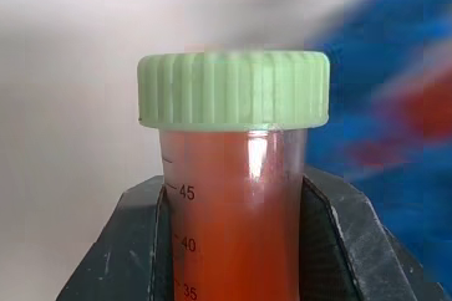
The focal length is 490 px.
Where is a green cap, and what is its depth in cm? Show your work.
Location: (207, 90)
Opposite edges: (138, 91), (328, 91)
Apparent size = 328 - 138 = 190 px
Actual size ≈ 3.2 cm
Distance = focal length · actual size / apparent size = 490 · 3.2 / 190 = 8.3 cm
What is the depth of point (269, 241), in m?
0.081
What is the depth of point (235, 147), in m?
0.077
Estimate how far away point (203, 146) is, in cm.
7.8
